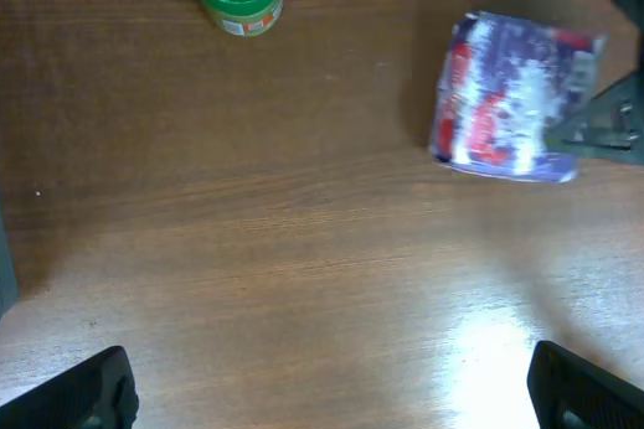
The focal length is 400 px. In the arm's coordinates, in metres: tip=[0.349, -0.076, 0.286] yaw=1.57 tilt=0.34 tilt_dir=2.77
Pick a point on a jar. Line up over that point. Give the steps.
Jar: pixel (246, 17)
Spot straight below the gripper: (294, 216)
Offset right in the picture ~ -0.037 m
Offset up in the picture ~ 0.156 m
Picture right, in the arm's axes = (cos(yaw), sin(yaw)) = (cos(1.57), sin(1.57)) = (0.001, 1.000)
Picture up, in the arm's axes = (-sin(yaw), cos(yaw)) = (-1.000, 0.001)
Move = offset right * picture right + offset up * picture up = -0.037 * (0.001, 1.000) + 0.156 * (-1.000, 0.001) = (-0.156, -0.037) m
New position = tip + move = (0.349, -0.076) + (-0.156, -0.037) = (0.193, -0.113) m
Distance to move = sqrt((-0.156)**2 + (-0.037)**2) = 0.160 m
Lined up already (within 0.02 m)? 0.160 >= 0.02, so no
